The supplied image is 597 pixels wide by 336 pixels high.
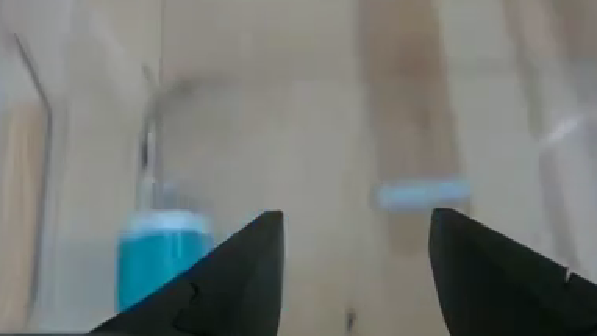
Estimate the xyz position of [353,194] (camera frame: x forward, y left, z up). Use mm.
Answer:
(216, -24, -11)

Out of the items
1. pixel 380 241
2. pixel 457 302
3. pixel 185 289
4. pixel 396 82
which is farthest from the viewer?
pixel 396 82

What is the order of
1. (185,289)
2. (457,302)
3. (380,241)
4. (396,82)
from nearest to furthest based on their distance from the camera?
(185,289)
(457,302)
(380,241)
(396,82)

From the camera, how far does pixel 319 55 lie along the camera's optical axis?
0.777ft

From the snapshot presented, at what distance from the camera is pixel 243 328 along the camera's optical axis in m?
0.069

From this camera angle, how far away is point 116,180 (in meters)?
0.212

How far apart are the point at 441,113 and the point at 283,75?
7.5 cm

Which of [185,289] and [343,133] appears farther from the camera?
[343,133]

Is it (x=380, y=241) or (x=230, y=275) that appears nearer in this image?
(x=230, y=275)

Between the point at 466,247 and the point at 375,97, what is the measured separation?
15.3cm

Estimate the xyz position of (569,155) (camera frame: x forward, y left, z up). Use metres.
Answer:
(0.228, -0.125, 0.006)

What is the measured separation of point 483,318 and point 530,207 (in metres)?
0.156

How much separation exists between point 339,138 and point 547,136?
0.098 m

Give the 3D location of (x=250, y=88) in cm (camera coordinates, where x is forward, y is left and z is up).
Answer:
(22.9, 2.1, 3.6)

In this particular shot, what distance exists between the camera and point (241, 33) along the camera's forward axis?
238 millimetres

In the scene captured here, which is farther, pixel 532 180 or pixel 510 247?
pixel 532 180

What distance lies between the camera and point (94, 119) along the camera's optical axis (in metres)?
0.220

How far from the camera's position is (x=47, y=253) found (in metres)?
0.201

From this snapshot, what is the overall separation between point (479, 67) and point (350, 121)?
0.071 m

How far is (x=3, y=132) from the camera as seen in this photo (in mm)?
216

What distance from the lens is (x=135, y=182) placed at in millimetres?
212

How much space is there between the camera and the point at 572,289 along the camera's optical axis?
68 millimetres
